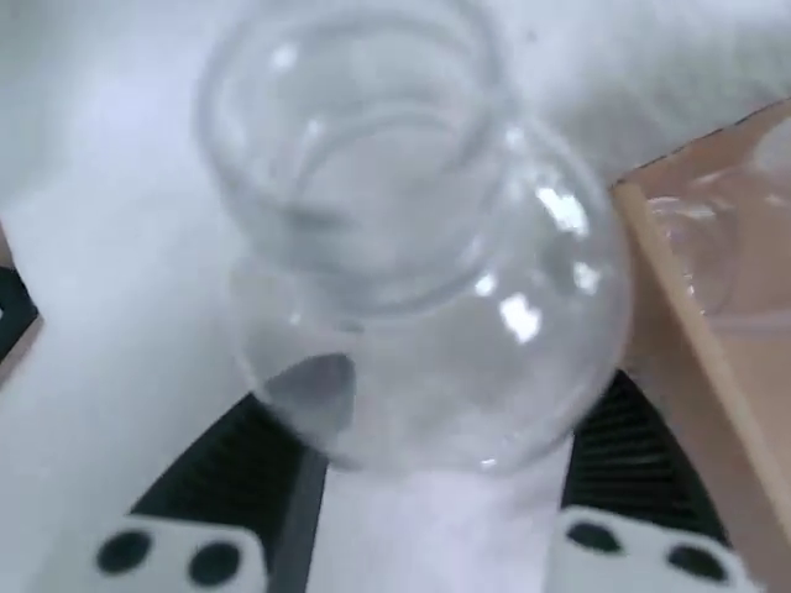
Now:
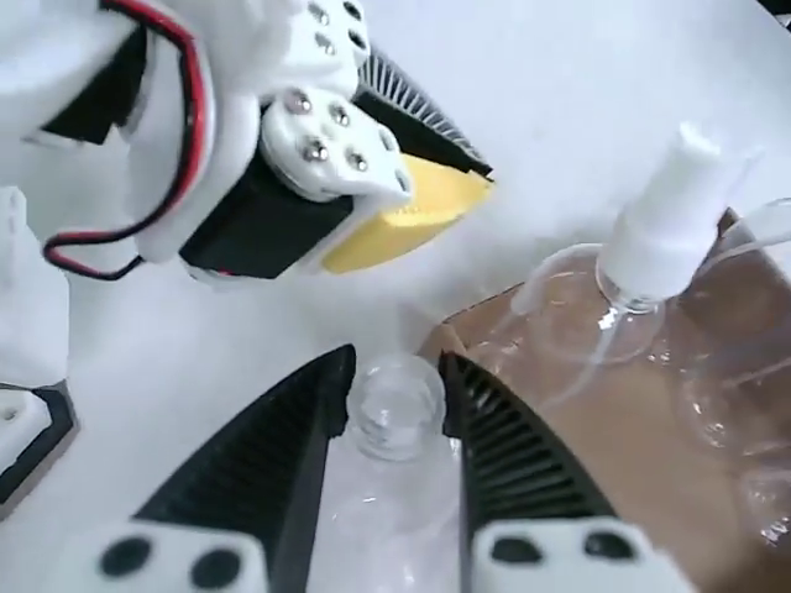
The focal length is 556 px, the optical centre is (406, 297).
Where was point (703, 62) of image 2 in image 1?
out of view
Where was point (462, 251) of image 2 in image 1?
[611, 70]
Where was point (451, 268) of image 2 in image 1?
[593, 98]
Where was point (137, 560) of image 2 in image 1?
on the gripper
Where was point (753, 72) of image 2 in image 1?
out of view
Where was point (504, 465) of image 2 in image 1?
on the gripper
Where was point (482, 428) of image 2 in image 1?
on the gripper
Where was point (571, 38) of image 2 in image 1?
out of view
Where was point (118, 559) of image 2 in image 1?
on the gripper
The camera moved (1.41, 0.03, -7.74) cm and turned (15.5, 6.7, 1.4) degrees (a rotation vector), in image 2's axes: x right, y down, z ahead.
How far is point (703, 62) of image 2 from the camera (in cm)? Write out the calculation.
Match in image 1: out of view, so can't triangulate
Depth by eye: about 37.7 cm
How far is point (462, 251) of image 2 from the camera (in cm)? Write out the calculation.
Match in image 1: (611, 70)
Lens distortion: small
With the camera's turn undone = (611, 70) rotated by (-15.5, -6.7, -1.4) degrees = (525, 233)
Parallax in x = 525 - 462 = 63 px
Pixels from centre = 525 - 406 = 119 px
Depth = (focal length * move right - pixels from centre * move ahead) / parallax = (556 * 1.41 - 119 * (-7.74)) / 63 = (783.96 - (-921.06)) / 63 = 1705.02 / 63 = 27.1 cm
